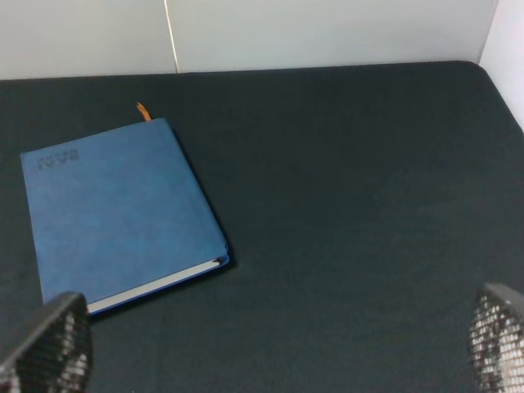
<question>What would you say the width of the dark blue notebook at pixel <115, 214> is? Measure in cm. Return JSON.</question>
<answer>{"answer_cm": 15.4}</answer>
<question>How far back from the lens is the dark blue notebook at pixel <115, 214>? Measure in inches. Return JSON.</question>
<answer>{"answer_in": 18.1}</answer>
